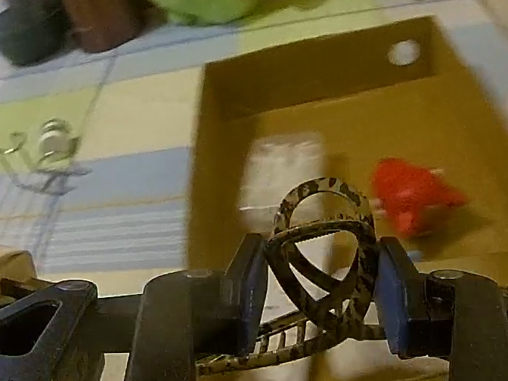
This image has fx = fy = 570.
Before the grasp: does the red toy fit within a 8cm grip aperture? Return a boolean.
True

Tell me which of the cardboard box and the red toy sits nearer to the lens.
red toy

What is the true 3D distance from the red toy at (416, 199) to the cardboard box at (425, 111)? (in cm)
15.0

